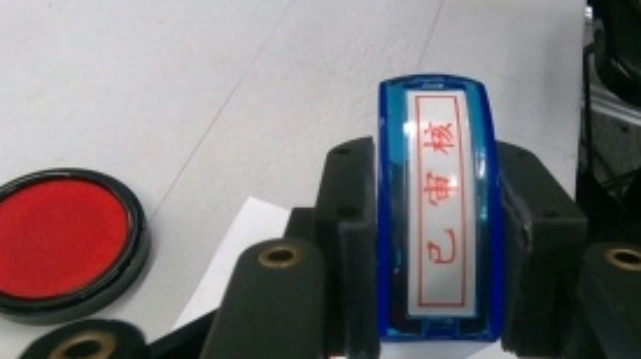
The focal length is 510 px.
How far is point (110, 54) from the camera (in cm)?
27.5
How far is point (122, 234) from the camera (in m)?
0.210
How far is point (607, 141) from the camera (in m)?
1.259
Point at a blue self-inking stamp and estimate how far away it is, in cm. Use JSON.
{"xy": [441, 224], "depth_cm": 9.6}
